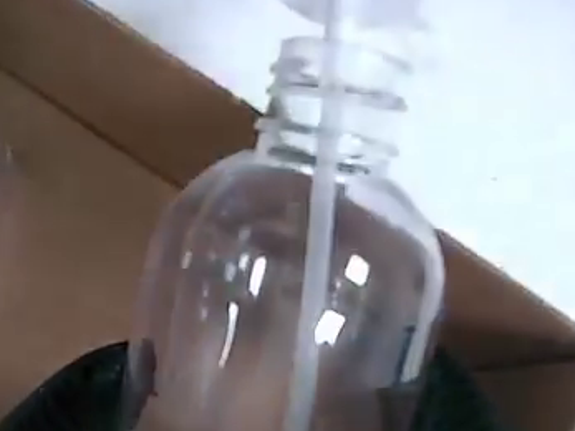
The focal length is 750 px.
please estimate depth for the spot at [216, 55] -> The spot at [216, 55] sits about 206 millimeters away.
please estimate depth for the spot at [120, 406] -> The spot at [120, 406] sits about 119 millimeters away.
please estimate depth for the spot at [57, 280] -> The spot at [57, 280] sits about 185 millimeters away.
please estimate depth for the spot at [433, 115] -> The spot at [433, 115] sits about 209 millimeters away.
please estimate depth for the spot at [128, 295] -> The spot at [128, 295] sits about 187 millimeters away.
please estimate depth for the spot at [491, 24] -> The spot at [491, 24] sits about 222 millimeters away.
